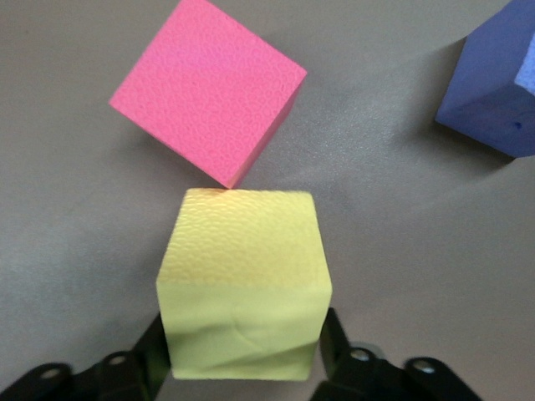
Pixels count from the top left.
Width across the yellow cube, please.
2.3 inches
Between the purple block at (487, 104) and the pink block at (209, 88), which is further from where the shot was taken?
the purple block
